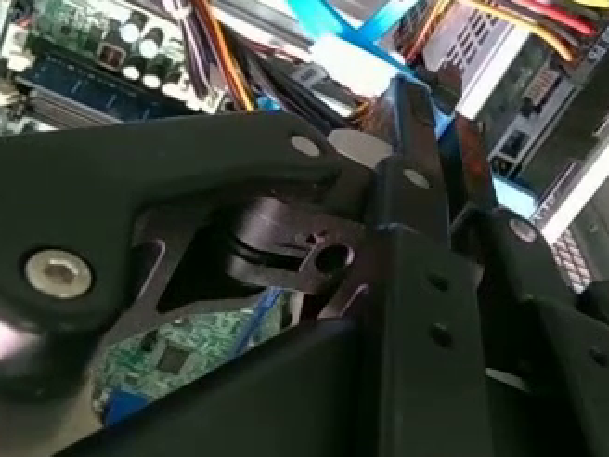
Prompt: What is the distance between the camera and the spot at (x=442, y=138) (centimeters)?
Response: 15.1 centimeters.

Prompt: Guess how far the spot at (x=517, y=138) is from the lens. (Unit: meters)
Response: 0.192 meters.

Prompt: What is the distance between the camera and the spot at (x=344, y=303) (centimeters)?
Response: 10.1 centimeters.

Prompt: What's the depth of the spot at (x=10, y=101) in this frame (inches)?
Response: 12.8 inches.

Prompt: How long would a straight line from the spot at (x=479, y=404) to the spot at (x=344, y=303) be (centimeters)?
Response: 3.0 centimeters.

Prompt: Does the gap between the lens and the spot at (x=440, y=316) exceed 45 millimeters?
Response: Yes.

